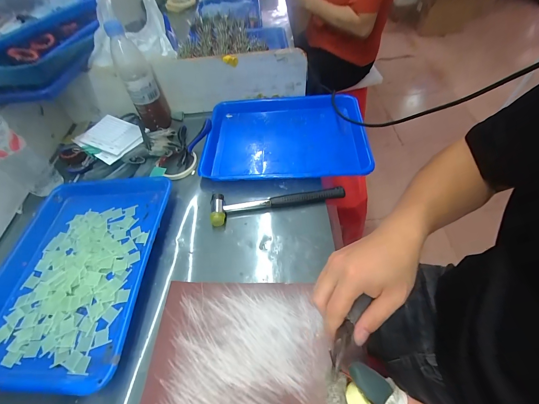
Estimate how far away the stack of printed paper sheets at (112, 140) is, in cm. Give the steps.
Opposite edges: (94, 156), (137, 125)
Real size parallel to the image plane ≈ 11.8 cm
Apparent size = sqrt((137 - 94)^2 + (156 - 125)^2) = 53 px
Focal length ≈ 260 px
Depth = focal length * real size / apparent size = 260 * 11.8 / 53 = 57.9 cm
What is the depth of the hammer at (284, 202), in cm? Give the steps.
Opposite edges: (210, 218), (342, 187)
Real size parallel to the image plane ≈ 24.5 cm
Apparent size = sqrt((342 - 210)^2 + (218 - 187)^2) = 136 px
Depth = focal length * real size / apparent size = 260 * 24.5 / 136 = 46.8 cm
